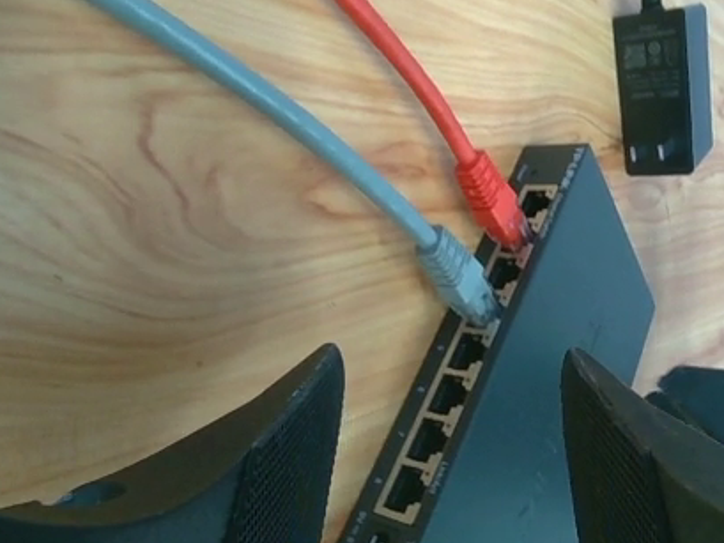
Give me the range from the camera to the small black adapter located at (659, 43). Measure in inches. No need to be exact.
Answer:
About 12 inches.
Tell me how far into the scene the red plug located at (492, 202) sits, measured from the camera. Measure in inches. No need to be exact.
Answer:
About 8 inches.
